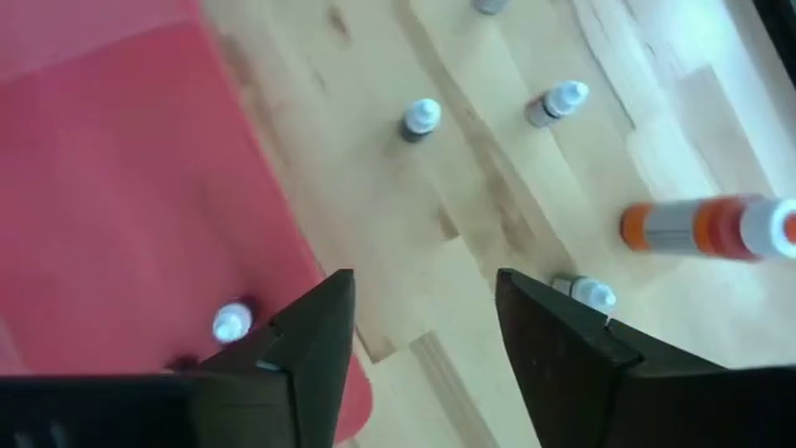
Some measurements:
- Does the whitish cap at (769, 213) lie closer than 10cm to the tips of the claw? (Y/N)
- N.
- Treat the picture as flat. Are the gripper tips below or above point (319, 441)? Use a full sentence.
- In the picture, the gripper tips are above point (319, 441).
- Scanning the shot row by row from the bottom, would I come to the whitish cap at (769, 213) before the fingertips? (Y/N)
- N.
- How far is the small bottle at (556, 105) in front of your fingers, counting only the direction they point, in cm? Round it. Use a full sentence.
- The gripper's remaining advance to be level with the small bottle at (556, 105) is 16cm.
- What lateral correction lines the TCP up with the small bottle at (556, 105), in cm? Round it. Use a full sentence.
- The lateral move that lines the hand up with the small bottle at (556, 105) is 8cm to the right.
